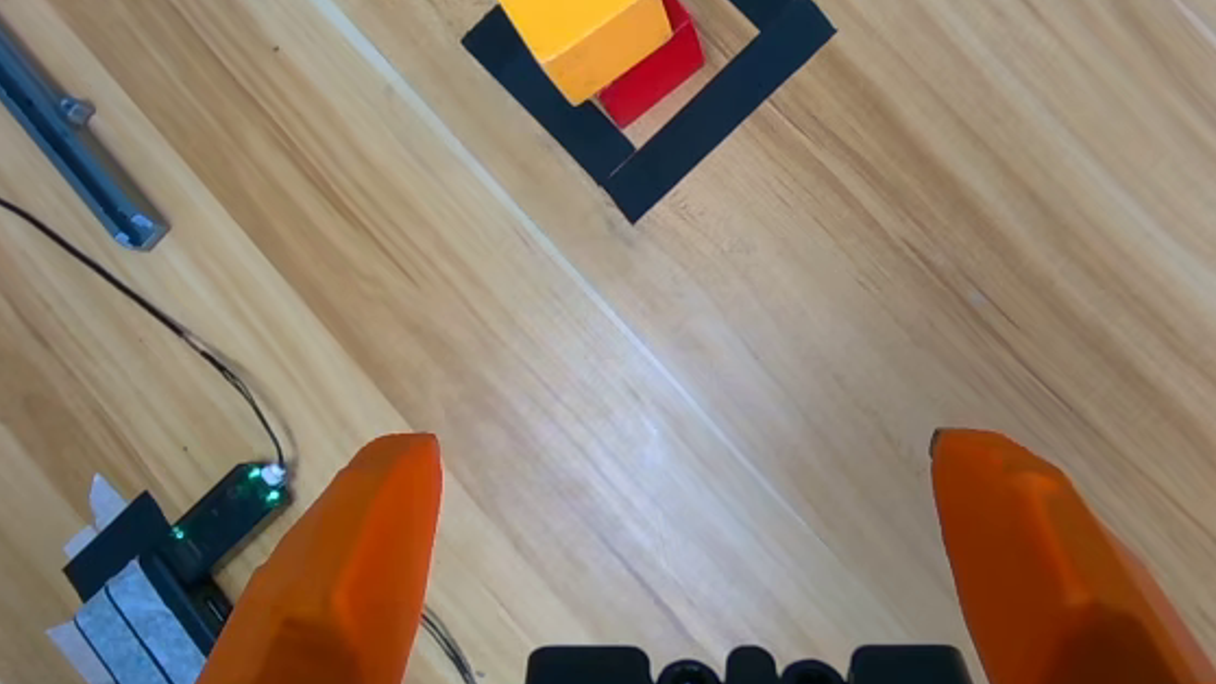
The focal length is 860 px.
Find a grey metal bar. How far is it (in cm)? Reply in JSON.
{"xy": [51, 112], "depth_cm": 35.2}
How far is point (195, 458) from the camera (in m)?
0.359
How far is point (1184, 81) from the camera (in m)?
0.291
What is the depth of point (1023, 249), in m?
0.302
